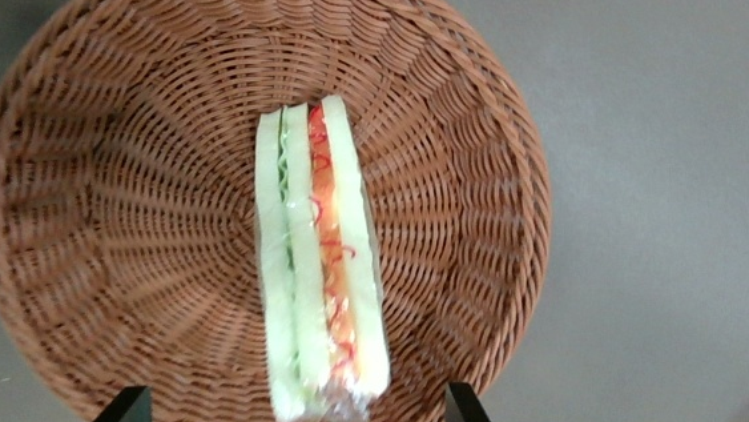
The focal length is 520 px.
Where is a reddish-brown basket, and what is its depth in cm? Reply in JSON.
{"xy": [103, 128], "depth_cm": 28.7}
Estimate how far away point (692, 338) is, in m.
0.357
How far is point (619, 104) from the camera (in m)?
0.314
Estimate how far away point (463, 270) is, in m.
0.311
